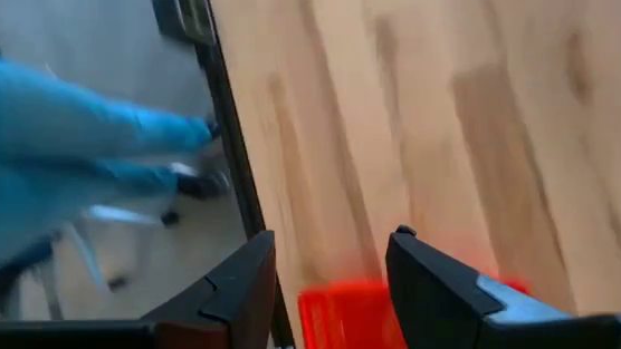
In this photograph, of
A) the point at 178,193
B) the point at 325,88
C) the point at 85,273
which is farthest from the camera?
the point at 85,273

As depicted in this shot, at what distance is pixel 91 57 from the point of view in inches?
56.47

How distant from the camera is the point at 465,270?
0.257ft

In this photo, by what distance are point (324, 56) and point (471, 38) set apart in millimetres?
116

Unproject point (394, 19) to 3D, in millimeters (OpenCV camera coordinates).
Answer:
(67, -125, 295)

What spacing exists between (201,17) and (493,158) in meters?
0.268

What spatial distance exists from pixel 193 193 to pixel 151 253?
322 mm

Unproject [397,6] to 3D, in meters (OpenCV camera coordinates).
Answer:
(0.069, -0.135, 0.295)

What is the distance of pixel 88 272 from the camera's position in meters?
1.466

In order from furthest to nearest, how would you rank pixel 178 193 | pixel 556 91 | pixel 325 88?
pixel 178 193 > pixel 325 88 > pixel 556 91

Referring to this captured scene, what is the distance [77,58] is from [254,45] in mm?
1485

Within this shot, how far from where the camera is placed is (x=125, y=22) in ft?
4.513

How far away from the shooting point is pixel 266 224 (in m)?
0.336

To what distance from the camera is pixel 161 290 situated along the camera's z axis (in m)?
1.356

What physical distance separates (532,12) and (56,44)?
179.1 centimetres

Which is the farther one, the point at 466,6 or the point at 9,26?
the point at 9,26

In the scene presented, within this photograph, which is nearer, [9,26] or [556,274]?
[556,274]

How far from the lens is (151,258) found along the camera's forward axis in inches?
53.63

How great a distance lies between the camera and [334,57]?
0.311 metres

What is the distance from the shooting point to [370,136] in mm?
304

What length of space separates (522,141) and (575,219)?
67 millimetres

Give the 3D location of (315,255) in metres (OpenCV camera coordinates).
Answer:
(0.004, 0.073, 0.322)

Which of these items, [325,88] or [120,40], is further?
[120,40]
